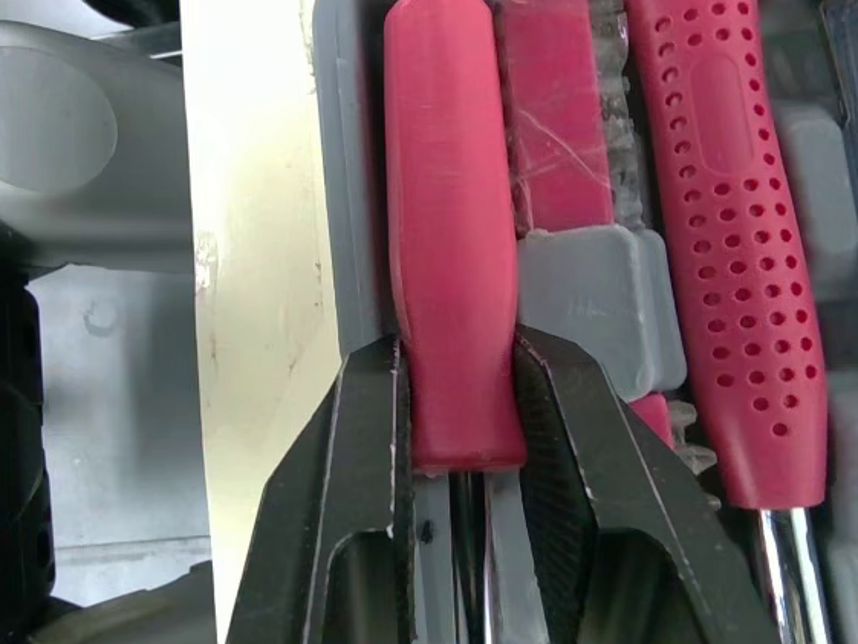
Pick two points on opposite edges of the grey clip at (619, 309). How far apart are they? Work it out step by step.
Actual size ≈ 2.5 cm
Endpoints: (529, 326), (674, 300)
Size in pixels = √((674 - 529)² + (326 - 300)²) = 147 px
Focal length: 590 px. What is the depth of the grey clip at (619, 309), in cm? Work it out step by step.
Distance = focal length × actual size / size in pixels = 590 × 2.5 / 147 = 10.0 cm
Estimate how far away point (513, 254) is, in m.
0.095
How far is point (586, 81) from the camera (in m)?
0.099
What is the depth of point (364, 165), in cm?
10.6
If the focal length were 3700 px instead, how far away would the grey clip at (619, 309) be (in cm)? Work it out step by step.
Distance = focal length × actual size / size in pixels = 3700 × 2.5 / 147 = 62.9 cm
